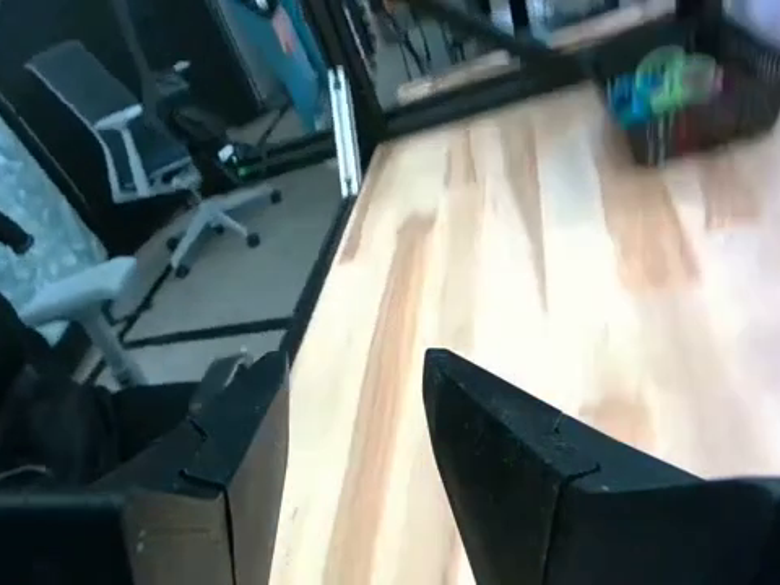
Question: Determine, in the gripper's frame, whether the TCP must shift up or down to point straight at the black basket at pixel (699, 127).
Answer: up

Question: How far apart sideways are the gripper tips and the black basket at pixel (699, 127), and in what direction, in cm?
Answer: right: 26.5 centimeters

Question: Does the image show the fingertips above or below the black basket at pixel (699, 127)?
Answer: below

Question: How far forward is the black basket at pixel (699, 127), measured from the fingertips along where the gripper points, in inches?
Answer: about 11.9 inches

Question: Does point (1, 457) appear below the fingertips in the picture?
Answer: yes

